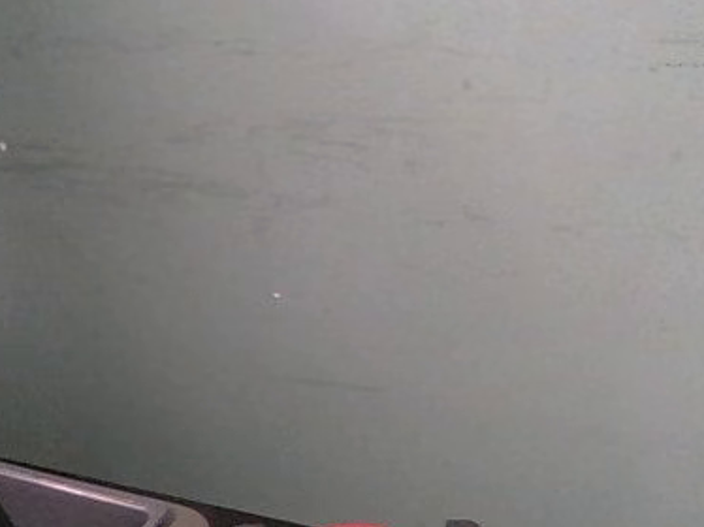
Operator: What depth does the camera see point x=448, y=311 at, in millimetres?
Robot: It's 699 mm away.
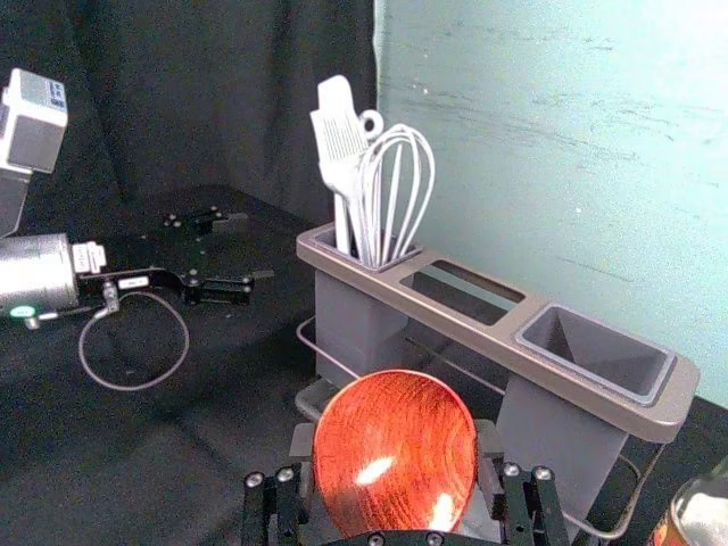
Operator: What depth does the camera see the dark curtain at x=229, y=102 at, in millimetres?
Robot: It's 753 mm away.
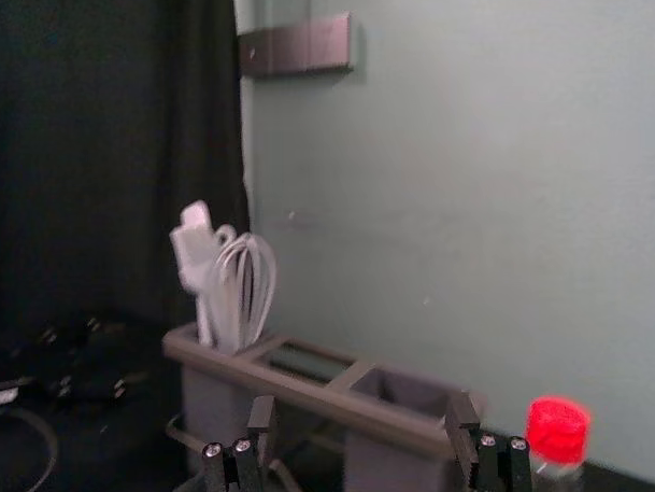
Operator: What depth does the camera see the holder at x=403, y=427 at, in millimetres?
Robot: It's 228 mm away.
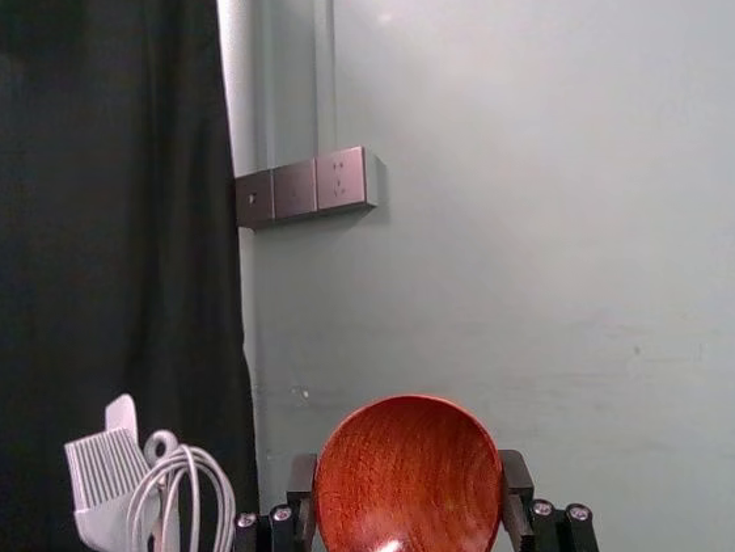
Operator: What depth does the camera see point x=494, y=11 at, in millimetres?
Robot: It's 717 mm away.
